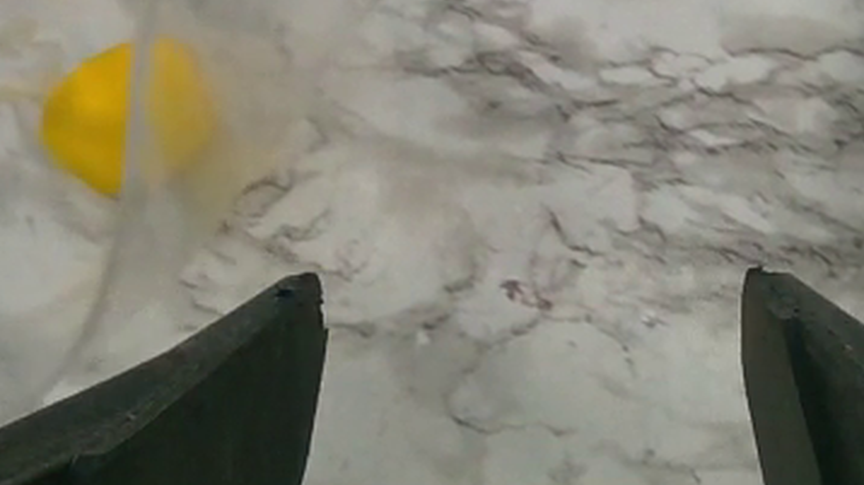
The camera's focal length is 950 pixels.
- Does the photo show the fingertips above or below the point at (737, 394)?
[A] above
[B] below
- A
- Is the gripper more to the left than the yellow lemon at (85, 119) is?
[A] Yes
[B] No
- B
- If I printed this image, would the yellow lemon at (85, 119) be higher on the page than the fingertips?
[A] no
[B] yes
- B
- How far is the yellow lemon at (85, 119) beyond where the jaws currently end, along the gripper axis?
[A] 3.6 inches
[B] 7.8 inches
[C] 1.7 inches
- B
